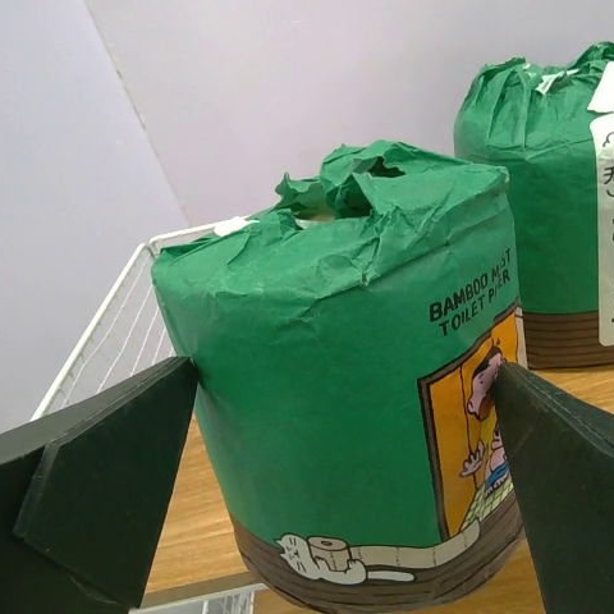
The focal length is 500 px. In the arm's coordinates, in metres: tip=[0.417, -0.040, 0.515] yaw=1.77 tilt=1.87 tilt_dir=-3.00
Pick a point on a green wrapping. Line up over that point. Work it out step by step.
Green wrapping: at (349, 338)
Where the gripper would land: (343, 376)
Error right in the picture ≈ 0.009 m
Error up in the picture ≈ -0.023 m, ignoring height (the point only appears above the landing spot because of the viewpoint)
Picture right, in the arm's axes = (cos(yaw), sin(yaw)) = (cos(1.77), sin(1.77)) = (-0.198, 0.980)
Picture up, in the arm's axes = (-sin(yaw), cos(yaw)) = (-0.980, -0.198)
Move = error right × picture right + error up × picture up = 0.009 × (-0.198, 0.980) + (-0.023) × (-0.980, -0.198) = (0.021, 0.013) m
New position = tip + move = (0.417, -0.040) + (0.021, 0.013) = (0.438, -0.027) m
Distance to move = √(0.021² + 0.013²) = 0.025 m
Already lined up (within 0.02 m)? 0.025 ≥ 0.02, so no
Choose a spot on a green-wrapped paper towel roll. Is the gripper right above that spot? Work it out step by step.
Green-wrapped paper towel roll: at (596, 134)
Where the gripper would land: (343, 376)
Error right in the picture ≈ 0.102 m
Error up in the picture ≈ 0.078 m
Picture right, in the arm's axes = (cos(yaw), sin(yaw)) = (cos(1.77), sin(1.77)) = (-0.198, 0.980)
Picture up, in the arm's axes = (-sin(yaw), cos(yaw)) = (-0.980, -0.198)
Move = error right × picture right + error up × picture up = 0.102 × (-0.198, 0.980) + 0.078 × (-0.980, -0.198) = (-0.097, 0.085) m
New position = tip + move = (0.417, -0.040) + (-0.097, 0.085) = (0.320, 0.045) m
Distance to move = √((-0.097)² + 0.085²) = 0.129 m
Lined up (within 0.02 m)? 0.129 ≥ 0.02, so no
